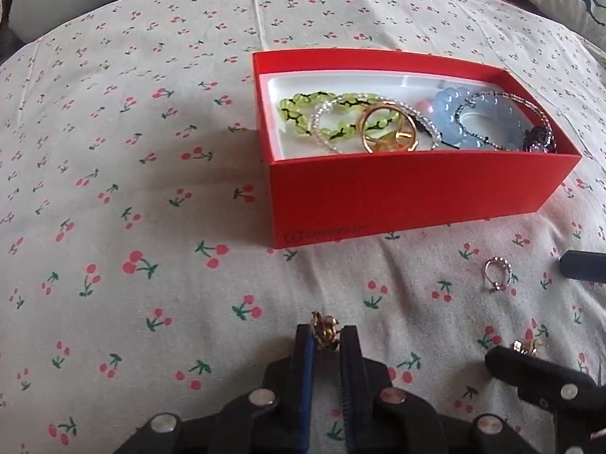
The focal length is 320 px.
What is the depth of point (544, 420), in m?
0.11
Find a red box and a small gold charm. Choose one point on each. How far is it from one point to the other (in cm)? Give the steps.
Red box: pixel (322, 197), depth ~ 12.6 cm
Small gold charm: pixel (325, 326), depth ~ 12.8 cm
Offset across the image ~ 5.2 cm
Depth offset = 12.8 - 12.6 = 0.2 cm
Straight-line distance = sqrt(offset across the image**2 + depth offset**2) = sqrt(5.2**2 + 0.2**2) = 5.2 cm
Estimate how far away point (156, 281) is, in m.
0.13
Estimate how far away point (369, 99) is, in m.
0.15
